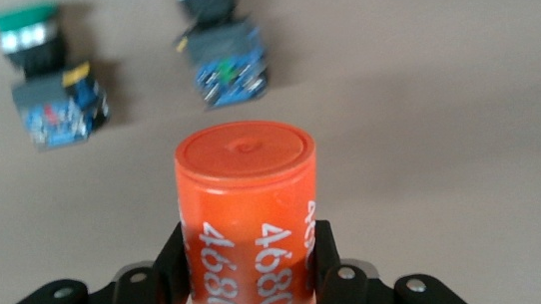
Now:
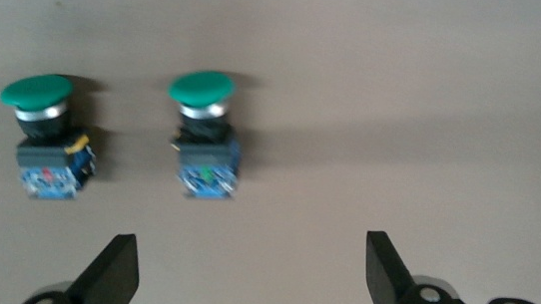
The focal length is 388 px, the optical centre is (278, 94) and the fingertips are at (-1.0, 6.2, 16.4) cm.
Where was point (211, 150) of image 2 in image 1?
[224, 35]
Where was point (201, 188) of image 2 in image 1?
[222, 93]
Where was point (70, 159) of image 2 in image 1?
[73, 93]
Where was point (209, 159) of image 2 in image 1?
[224, 49]
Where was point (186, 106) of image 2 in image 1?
out of view
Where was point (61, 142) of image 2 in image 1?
[57, 70]
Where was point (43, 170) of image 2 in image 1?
[45, 111]
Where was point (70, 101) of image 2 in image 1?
[60, 27]
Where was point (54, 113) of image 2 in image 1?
[42, 37]
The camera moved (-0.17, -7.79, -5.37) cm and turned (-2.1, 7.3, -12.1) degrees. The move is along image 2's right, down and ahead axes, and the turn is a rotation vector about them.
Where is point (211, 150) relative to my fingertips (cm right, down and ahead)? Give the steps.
Match in image 1: (224, 35)
Lens distortion: small
With the camera's turn undone = (224, 35) rotated by (2.1, -7.3, 12.1) degrees = (188, 3)
Parallax in y = 3 - 150 = -147 px
Pixels from centre = 3 - 94 = -91 px
Depth = (focal length * move down - pixels from centre * move ahead) / parallax = (388 * (-7.79) - (-91) * (-5.37)) / (-147) = (-3022.52 - 488.67) / (-147) = -3511.19 / (-147) = 23.9 cm
Right of the camera = (x - centre x) * depth / focal length = (211 - 278) * 23.9 / 388 = -4.1 cm
Down from the camera = (y - centre y) * depth / focal length = (150 - 94) * 23.9 / 388 = 3.4 cm
From the fingertips = (right, down, depth) - fingertips = (-4.1, 3.4, 23.9) - (-1.0, 6.2, 16.4) = (-3.1, -2.8, 7.5) cm
If I closed now, would that point be between the fingertips? no
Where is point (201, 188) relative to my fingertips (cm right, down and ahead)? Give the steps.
Match in image 1: (222, 93)
Lens distortion: small
With the camera's turn undone = (222, 93) rotated by (2.1, -7.3, 12.1) degrees = (174, 61)
Parallax in y = 61 - 188 = -127 px
Pixels from centre = 61 - 94 = -33 px
Depth = (focal length * move down - pixels from centre * move ahead) / parallax = (388 * (-7.79) - (-33) * (-5.37)) / (-127) = (-3022.52 - 177.21) / (-127) = -3199.73 / (-127) = 25.2 cm
Right of the camera = (x - centre x) * depth / focal length = (201 - 278) * 25.2 / 388 = -5.0 cm
Down from the camera = (y - centre y) * depth / focal length = (188 - 94) * 25.2 / 388 = 6.1 cm
From the fingertips = (right, down, depth) - fingertips = (-5.0, 6.1, 25.2) - (-1.0, 6.2, 16.4) = (-4.0, -0.1, 8.8) cm
If I closed now, would that point be between the fingertips? no
